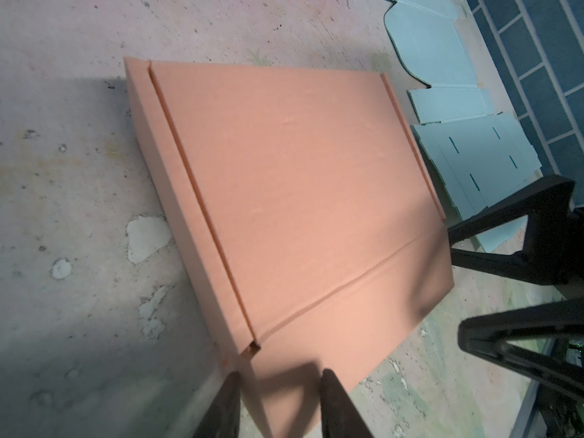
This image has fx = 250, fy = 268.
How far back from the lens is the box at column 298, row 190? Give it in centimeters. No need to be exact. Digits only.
11
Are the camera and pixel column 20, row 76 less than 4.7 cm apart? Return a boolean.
false
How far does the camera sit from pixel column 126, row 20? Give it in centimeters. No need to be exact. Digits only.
14
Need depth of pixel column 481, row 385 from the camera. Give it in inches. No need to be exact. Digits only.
8
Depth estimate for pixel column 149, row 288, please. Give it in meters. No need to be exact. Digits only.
0.10
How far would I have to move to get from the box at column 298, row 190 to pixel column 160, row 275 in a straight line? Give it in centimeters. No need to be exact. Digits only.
7
